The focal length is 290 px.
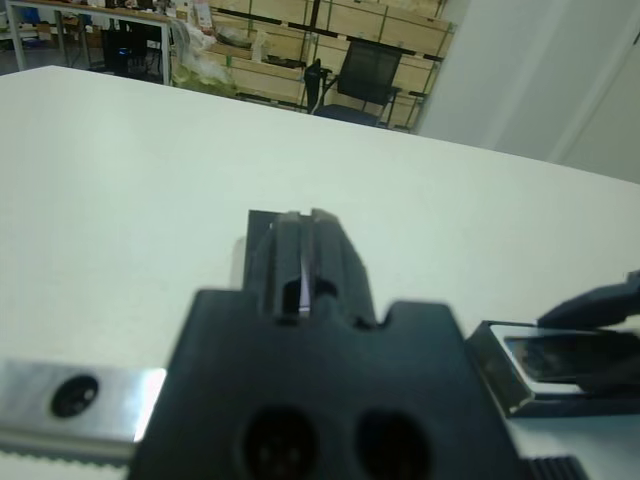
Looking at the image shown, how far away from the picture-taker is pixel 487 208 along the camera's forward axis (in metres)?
0.380

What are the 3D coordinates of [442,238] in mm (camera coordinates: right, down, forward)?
(140, -3, 295)

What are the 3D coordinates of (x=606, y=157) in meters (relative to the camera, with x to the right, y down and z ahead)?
(2.089, -0.577, 1.966)

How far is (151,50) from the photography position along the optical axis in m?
3.228

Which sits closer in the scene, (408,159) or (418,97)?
(408,159)

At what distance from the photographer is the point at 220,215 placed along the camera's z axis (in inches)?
10.20

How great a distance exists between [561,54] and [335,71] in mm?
1594

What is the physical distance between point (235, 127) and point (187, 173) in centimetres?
19.0

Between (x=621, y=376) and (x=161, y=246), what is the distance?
28.4cm

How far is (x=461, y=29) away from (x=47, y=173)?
274.0 cm

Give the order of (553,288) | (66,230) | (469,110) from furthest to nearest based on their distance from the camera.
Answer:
(469,110), (553,288), (66,230)

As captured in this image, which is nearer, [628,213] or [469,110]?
[628,213]

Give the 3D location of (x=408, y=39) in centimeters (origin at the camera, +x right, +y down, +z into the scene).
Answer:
(82.3, -157.0, 228.3)

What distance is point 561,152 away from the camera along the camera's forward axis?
2.300m

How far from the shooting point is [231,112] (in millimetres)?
535

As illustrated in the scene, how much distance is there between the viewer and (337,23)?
2231mm

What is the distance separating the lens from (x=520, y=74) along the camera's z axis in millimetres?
2135

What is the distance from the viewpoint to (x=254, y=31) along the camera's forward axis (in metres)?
2.442

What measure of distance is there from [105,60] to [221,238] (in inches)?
161.99

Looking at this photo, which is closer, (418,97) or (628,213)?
(628,213)

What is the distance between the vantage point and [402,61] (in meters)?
2.363

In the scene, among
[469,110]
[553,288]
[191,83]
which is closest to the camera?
[553,288]

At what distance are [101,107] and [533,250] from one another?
596 mm
